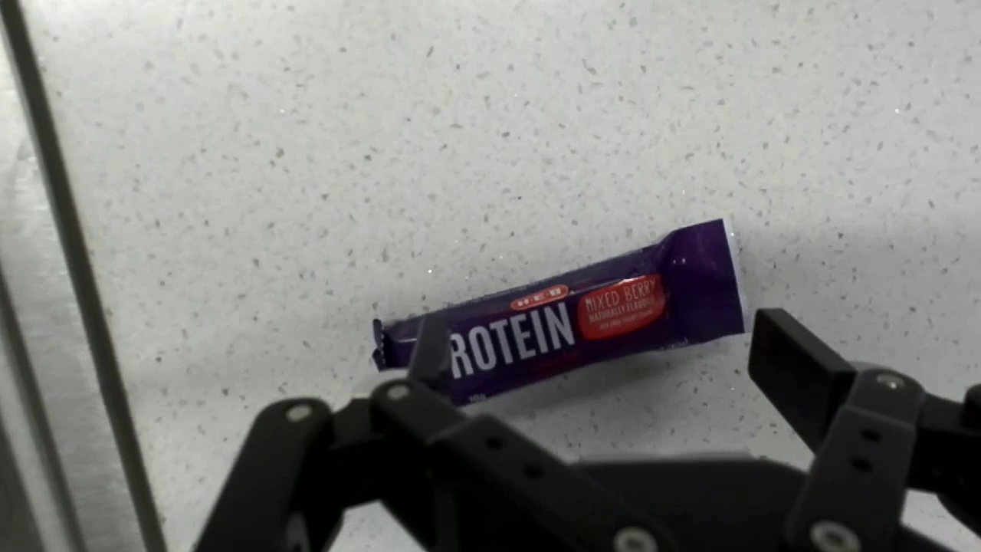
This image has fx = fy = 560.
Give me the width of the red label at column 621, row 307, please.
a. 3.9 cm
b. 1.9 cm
b.
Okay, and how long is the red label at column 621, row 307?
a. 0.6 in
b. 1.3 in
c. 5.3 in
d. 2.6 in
b.
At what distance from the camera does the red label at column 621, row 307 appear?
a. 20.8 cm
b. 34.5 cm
a.
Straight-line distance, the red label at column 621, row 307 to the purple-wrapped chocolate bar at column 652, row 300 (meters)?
0.012 m.
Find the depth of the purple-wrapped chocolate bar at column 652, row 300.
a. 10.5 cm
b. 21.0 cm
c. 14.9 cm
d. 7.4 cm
b.
